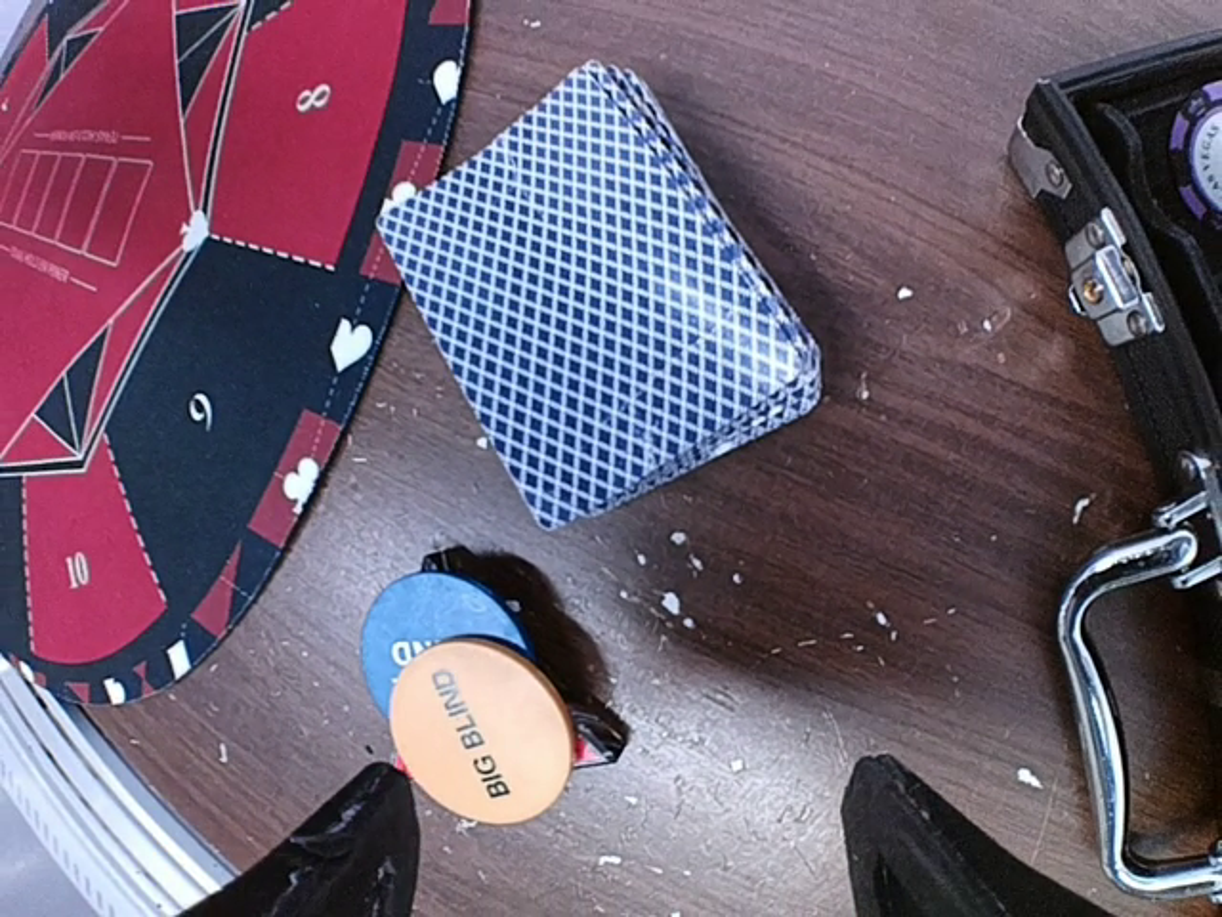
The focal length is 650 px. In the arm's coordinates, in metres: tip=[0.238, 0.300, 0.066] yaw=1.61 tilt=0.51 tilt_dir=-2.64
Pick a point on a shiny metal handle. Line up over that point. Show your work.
Shiny metal handle: at (1156, 554)
Where the gripper would land: (687, 692)
Gap right in the image ≈ 0.105 m
Gap up in the image ≈ 0.032 m
Image right, in the arm's axes = (cos(yaw), sin(yaw)) = (cos(1.61), sin(1.61)) = (-0.039, 0.999)
Image up, in the arm's axes = (-sin(yaw), cos(yaw)) = (-0.999, -0.039)
Move = gap right · image right + gap up · image up = 0.105 · (-0.039, 0.999) + 0.032 · (-0.999, -0.039) = (-0.036, 0.104) m
New position = tip + move = (0.238, 0.300) + (-0.036, 0.104) = (0.202, 0.404) m
Length of the move = √((-0.036)² + 0.104²) = 0.110 m
Lined up before the move (within 0.02 m)? 0.110 ≥ 0.02, so no
